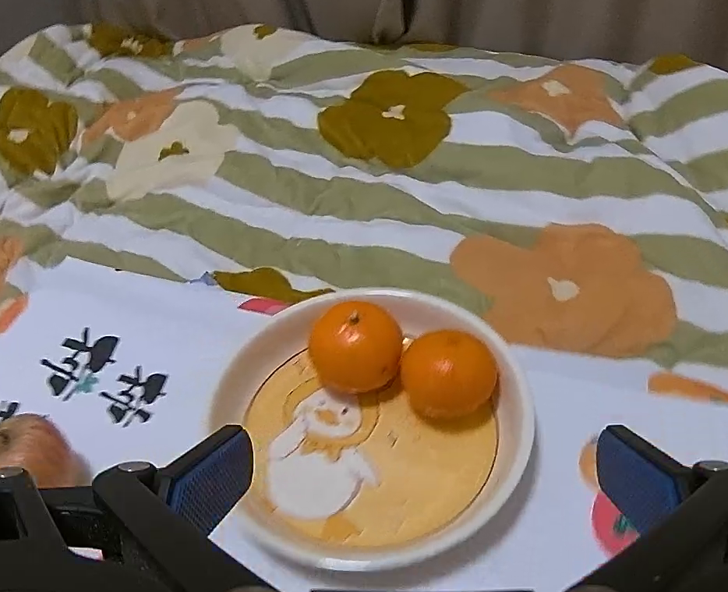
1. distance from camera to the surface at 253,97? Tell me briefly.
The camera is 1.090 meters from the surface at 253,97.
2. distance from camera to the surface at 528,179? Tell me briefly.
Depth: 0.787 meters.
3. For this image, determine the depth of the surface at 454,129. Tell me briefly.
Maybe 0.871 meters.
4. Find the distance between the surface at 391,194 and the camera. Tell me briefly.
Approximately 0.840 meters.
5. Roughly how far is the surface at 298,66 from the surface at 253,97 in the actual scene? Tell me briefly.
Somewhere around 0.139 meters.
